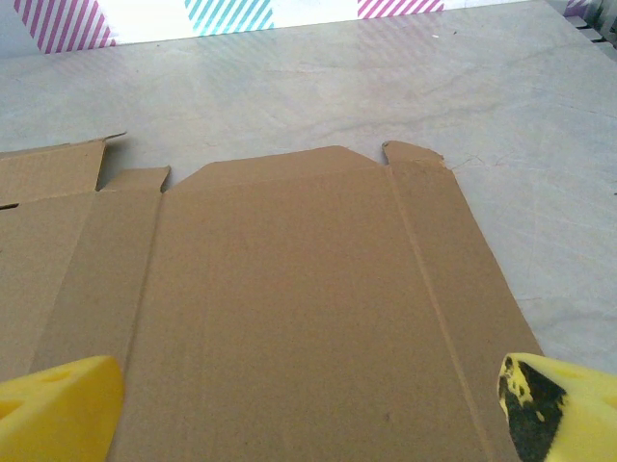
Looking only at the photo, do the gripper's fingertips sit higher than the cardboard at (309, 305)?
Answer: No.
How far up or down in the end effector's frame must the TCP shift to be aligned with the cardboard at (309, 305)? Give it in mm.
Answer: Down by 42 mm.
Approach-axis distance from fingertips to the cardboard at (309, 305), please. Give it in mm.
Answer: 83 mm.
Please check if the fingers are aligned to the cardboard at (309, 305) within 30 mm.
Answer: No.
